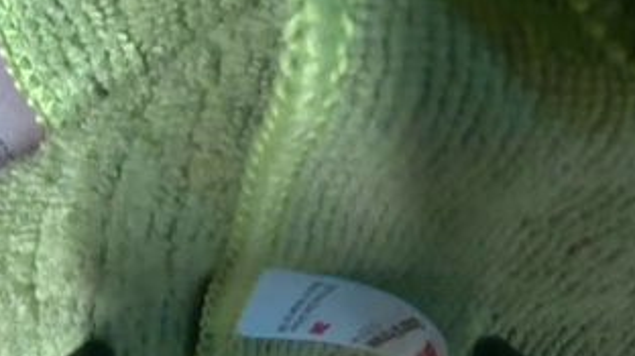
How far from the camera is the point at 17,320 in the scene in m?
0.087

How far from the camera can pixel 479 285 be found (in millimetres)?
90

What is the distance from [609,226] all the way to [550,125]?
1.9 cm

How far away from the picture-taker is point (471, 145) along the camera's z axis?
0.252ft

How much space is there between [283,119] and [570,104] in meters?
0.033

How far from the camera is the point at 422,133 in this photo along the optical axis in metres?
0.074

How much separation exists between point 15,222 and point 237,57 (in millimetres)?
37

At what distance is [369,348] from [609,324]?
34mm

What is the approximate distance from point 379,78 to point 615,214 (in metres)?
0.038

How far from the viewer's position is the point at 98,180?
0.082 metres

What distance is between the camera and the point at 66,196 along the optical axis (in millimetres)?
83

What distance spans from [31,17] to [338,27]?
4.7 cm

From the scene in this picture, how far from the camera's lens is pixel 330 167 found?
7.5 centimetres

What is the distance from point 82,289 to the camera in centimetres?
8.4

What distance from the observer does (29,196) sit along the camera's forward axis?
85 millimetres

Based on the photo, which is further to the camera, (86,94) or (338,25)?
(86,94)

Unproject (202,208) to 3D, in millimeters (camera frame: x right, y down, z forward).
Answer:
(-14, 4, 82)

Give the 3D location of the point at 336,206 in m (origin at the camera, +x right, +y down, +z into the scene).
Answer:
(0.002, 0.003, 0.078)

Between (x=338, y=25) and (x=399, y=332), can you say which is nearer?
(x=338, y=25)

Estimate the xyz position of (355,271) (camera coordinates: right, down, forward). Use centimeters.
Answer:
(0.5, 1.2, 8.4)
